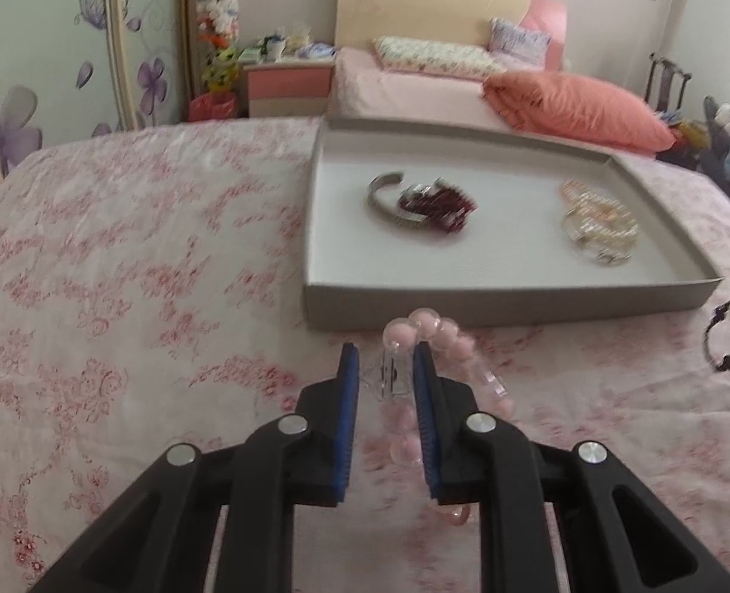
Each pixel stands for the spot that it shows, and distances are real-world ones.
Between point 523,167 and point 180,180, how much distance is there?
324 millimetres

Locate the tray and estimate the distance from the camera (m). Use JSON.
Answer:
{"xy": [507, 301], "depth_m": 0.178}

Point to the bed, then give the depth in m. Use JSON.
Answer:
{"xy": [118, 293], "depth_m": 0.192}

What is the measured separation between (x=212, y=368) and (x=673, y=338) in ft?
0.98

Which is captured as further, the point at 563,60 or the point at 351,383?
the point at 563,60

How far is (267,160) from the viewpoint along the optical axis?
30.5cm

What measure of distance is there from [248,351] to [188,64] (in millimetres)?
2234

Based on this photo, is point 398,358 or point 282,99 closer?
point 398,358

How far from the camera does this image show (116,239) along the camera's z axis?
0.734 feet

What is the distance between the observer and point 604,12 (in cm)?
158.9

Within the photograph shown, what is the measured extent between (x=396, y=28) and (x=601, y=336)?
2.12 m

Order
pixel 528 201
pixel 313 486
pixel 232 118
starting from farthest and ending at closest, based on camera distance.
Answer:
pixel 232 118
pixel 528 201
pixel 313 486

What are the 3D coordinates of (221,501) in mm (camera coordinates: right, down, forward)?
(-32, 46, 68)

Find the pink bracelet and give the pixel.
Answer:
[434, 334]

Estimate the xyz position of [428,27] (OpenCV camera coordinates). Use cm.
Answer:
(34.7, -153.1, 166.7)

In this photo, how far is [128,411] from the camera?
5.75 inches

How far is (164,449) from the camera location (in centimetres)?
13.8

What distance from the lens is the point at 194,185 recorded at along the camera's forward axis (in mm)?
272

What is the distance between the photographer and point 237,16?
1.46 meters

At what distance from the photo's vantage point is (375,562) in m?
0.12
